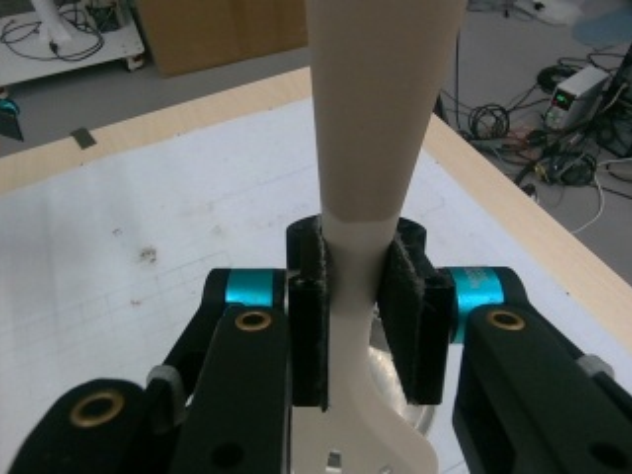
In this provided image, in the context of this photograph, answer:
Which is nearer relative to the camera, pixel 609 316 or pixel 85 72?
pixel 609 316

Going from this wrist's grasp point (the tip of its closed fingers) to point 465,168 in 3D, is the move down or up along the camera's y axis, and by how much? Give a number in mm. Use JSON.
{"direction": "up", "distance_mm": 87}

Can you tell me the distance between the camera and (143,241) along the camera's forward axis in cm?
44.3

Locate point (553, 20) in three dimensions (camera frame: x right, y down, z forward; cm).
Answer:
(119.4, -108.7, 216.1)

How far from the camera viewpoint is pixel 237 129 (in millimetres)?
559

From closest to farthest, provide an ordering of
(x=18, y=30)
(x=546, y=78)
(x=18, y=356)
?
1. (x=18, y=356)
2. (x=546, y=78)
3. (x=18, y=30)

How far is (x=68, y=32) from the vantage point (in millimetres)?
1920

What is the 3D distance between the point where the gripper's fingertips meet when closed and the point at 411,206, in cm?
36.8

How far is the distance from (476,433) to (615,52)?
248.3 centimetres

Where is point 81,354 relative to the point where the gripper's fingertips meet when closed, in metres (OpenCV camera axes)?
(-0.209, 0.095, 0.252)

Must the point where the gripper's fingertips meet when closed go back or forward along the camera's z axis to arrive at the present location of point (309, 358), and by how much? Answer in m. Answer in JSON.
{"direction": "back", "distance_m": 0.033}

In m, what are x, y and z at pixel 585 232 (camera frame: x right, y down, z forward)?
(0.822, -0.015, 1.319)

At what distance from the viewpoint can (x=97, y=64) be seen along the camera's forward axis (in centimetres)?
195.4

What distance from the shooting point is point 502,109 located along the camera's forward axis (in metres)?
1.693

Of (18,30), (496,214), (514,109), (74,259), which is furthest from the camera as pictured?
(18,30)

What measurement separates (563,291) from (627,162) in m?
1.406

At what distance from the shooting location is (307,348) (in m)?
0.079

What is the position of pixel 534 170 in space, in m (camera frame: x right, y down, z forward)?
(0.744, -0.226, 1.474)

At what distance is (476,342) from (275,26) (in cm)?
205.3

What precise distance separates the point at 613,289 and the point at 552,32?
7.128 ft

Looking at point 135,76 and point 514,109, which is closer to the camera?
point 514,109

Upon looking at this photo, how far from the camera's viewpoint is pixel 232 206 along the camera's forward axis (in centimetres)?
47.1

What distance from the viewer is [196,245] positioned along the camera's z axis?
17.23 inches

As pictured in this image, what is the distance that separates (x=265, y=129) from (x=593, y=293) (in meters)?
0.407

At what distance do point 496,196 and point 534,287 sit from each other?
0.126 meters

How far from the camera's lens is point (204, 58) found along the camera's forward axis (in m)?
1.882
